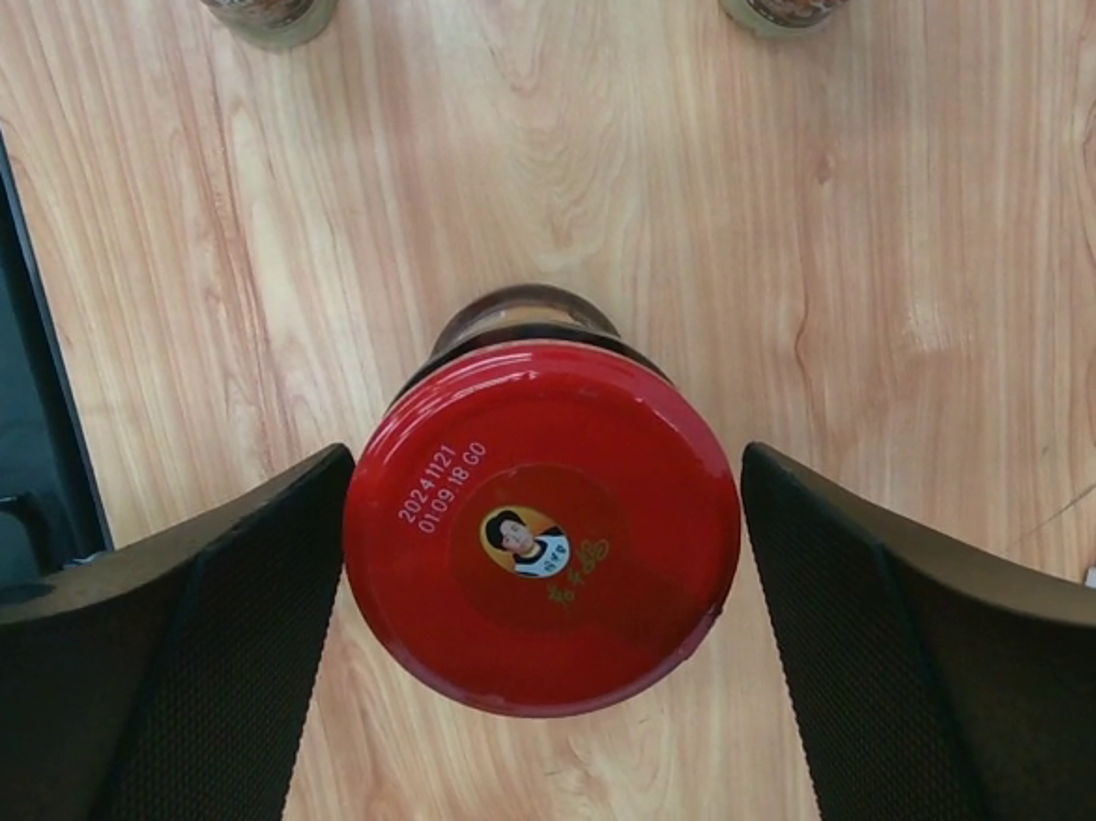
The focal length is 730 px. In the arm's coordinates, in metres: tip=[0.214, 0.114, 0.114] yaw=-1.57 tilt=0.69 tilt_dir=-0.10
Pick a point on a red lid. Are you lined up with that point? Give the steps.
Red lid: at (543, 522)
Going straight down, the gripper lands at: (547, 467)
Offset right in the image: about -0.003 m
Offset up in the image: about 0.001 m
Image right, in the arm's axes = (cos(yaw), sin(yaw)) = (cos(-1.57), sin(-1.57)) = (0.001, -1.000)
Image up, in the arm's axes = (-sin(yaw), cos(yaw)) = (1.000, 0.001)
Move = offset right * image right + offset up * image up = -0.003 * (0.001, -1.000) + 0.001 * (1.000, 0.001) = (0.001, 0.003) m
Goal = tip + move = (0.214, 0.114) + (0.001, 0.003) = (0.215, 0.117) m
Distance to move = sqrt(0.001^2 + 0.003^2) = 0.003 m
Lined up (within 0.02 m)? 0.003 < 0.02, so yes
